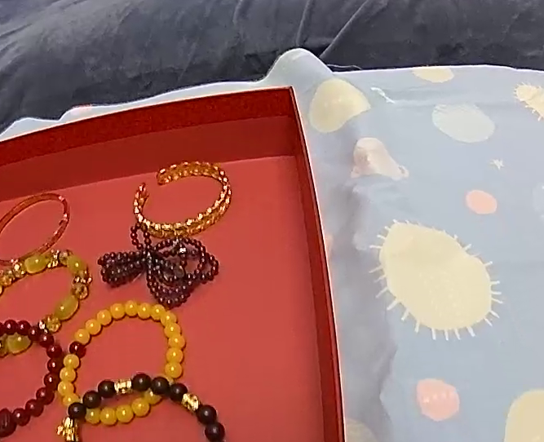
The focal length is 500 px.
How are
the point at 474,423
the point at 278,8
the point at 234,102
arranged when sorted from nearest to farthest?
the point at 474,423, the point at 234,102, the point at 278,8

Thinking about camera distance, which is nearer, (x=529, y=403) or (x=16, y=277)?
(x=529, y=403)

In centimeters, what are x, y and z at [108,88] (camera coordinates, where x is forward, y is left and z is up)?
(79.9, 26.0, 23.2)

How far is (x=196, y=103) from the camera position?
0.29 m

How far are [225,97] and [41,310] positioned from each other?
0.522 ft

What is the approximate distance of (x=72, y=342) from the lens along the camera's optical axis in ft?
0.72

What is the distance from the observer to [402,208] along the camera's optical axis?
0.26m

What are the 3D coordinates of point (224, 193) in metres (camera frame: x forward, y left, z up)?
(0.284, 0.026, 0.015)

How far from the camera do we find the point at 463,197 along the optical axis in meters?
0.28

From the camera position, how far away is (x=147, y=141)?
1.003 feet

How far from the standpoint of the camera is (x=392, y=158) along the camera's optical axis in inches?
11.72

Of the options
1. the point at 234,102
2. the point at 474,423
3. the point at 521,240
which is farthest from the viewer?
the point at 234,102

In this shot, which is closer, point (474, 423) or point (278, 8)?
point (474, 423)

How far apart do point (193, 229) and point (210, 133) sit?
0.07m

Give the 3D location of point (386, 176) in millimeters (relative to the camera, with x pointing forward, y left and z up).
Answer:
(276, -63, 26)

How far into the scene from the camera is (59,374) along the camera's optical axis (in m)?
0.21

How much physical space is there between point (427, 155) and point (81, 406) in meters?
0.25

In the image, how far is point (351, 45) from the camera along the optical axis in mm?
788

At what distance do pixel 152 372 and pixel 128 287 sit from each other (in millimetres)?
56

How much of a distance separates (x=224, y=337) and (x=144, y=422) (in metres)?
0.05

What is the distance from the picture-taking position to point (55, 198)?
315 millimetres

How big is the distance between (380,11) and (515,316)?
2.202 ft

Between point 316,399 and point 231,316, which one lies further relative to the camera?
point 231,316
